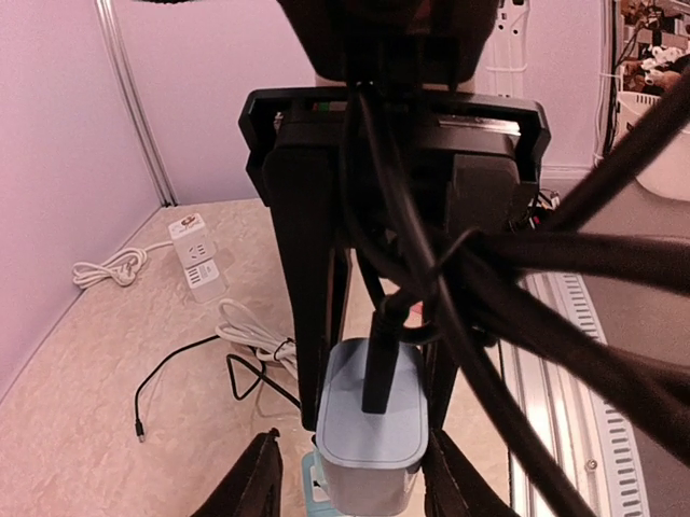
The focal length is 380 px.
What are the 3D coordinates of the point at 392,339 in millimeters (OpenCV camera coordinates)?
(10, 17, 78)

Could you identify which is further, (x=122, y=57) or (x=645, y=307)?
(x=122, y=57)

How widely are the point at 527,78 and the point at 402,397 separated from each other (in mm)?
719

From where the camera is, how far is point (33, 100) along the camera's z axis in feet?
1.628

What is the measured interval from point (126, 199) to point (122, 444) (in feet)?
1.993

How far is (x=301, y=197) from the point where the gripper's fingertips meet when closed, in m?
0.068

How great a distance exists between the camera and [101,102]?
672mm

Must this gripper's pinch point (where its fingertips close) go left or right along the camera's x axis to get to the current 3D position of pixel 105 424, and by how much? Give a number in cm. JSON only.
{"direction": "left", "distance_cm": 29.5}

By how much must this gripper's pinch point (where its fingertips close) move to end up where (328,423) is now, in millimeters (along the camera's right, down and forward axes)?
(-6, -9, -4)

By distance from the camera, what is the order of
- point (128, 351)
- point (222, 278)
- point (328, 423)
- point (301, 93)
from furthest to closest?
point (222, 278), point (128, 351), point (301, 93), point (328, 423)

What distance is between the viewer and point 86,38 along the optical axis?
0.594 m

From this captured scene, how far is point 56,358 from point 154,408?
0.832 feet

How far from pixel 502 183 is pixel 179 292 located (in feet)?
1.854

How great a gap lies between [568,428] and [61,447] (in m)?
0.572

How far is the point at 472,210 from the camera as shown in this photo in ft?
0.318

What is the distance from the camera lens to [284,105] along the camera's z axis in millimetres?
116

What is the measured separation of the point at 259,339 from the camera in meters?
0.457

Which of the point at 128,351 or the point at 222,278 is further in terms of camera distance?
the point at 222,278

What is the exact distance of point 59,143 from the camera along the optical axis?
574mm

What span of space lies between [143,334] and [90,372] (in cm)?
10.2

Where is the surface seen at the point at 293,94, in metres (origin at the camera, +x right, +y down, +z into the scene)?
(-0.017, -0.053, 0.113)

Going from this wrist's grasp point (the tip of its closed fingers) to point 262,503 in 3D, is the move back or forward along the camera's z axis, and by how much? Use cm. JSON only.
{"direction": "back", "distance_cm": 2.0}

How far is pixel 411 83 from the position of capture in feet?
0.346

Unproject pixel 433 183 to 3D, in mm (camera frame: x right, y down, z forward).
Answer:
(25, -21, 105)

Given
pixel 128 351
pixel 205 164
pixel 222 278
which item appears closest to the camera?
pixel 128 351

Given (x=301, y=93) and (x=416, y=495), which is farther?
(x=416, y=495)

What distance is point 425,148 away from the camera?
0.098 m
